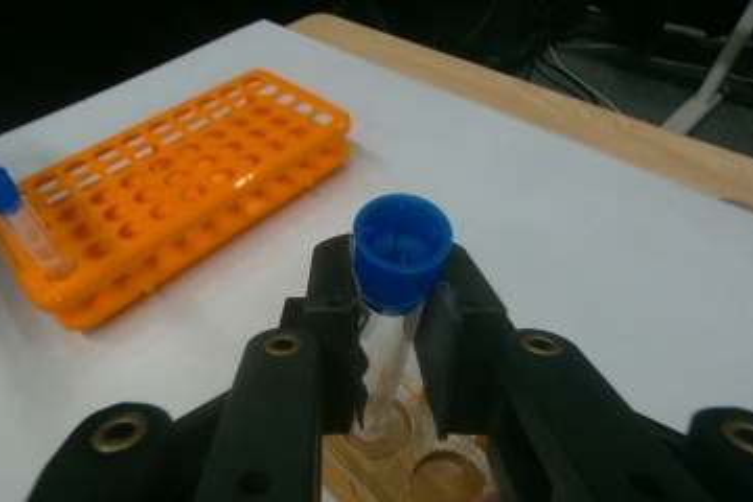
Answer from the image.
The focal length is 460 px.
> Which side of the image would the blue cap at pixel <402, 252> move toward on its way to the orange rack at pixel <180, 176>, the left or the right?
left
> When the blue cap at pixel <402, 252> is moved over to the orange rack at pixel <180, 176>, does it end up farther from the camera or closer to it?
farther
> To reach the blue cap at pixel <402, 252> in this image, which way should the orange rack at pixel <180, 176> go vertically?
down
